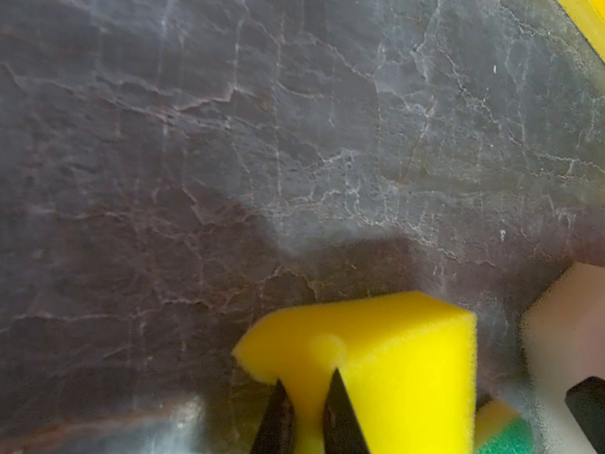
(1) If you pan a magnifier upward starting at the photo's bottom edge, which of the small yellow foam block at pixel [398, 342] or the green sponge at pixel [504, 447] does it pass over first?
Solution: the green sponge
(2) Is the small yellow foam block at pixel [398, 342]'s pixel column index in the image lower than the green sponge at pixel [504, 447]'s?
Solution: yes
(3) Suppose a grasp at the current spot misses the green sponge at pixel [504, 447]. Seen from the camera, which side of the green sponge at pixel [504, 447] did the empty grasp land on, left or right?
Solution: left
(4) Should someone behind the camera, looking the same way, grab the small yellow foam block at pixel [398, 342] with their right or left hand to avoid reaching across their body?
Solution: right
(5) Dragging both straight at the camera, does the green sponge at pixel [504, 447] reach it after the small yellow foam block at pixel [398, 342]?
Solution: yes
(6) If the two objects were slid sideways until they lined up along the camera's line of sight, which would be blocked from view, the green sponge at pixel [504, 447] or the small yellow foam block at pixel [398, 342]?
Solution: the green sponge
